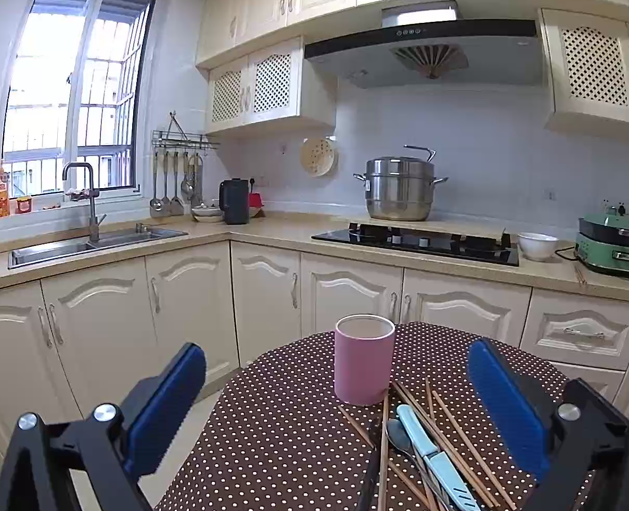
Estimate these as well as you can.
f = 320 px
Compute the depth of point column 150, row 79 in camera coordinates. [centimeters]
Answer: 146.8 centimeters
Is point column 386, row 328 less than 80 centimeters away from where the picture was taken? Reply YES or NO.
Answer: YES
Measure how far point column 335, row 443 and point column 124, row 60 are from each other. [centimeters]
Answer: 229.9 centimeters
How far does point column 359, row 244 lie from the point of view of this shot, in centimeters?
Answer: 111.8 centimeters
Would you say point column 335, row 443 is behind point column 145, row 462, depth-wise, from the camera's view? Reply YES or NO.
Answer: YES
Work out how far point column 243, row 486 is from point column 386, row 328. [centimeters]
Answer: 27.0 centimeters
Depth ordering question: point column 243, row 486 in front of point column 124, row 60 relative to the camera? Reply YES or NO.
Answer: YES
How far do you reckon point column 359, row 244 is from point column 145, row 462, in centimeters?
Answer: 107.8 centimeters
